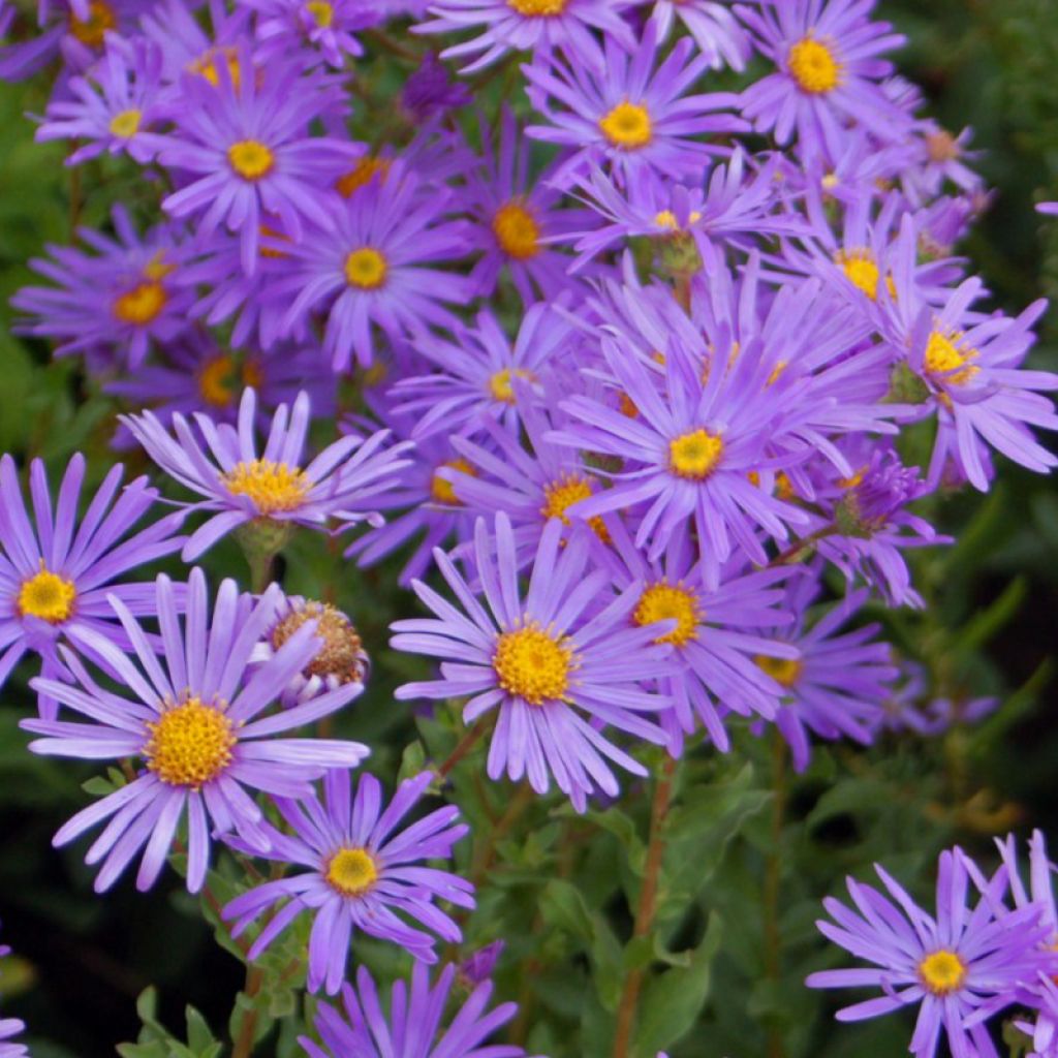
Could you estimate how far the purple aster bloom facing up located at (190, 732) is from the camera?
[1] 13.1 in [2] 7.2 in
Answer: 1
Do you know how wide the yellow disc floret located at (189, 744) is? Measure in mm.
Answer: 12 mm
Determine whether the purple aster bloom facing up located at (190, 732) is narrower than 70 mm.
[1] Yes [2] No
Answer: 1
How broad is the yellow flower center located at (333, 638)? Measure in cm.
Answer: 1.3 cm
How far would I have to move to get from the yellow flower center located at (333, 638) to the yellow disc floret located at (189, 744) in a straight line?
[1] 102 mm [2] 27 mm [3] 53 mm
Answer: 2
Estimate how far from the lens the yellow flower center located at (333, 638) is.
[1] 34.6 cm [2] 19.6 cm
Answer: 1
